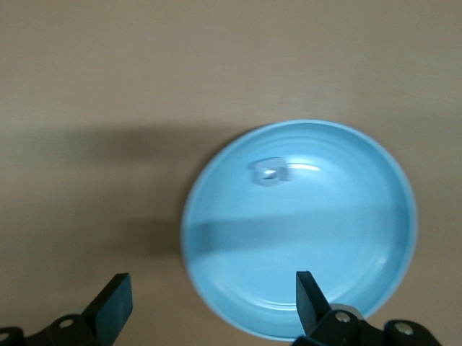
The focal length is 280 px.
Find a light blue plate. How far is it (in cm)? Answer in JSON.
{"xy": [346, 238], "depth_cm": 25.7}
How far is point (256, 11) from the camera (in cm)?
22.7
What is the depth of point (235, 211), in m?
0.248
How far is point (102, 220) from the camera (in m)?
0.248
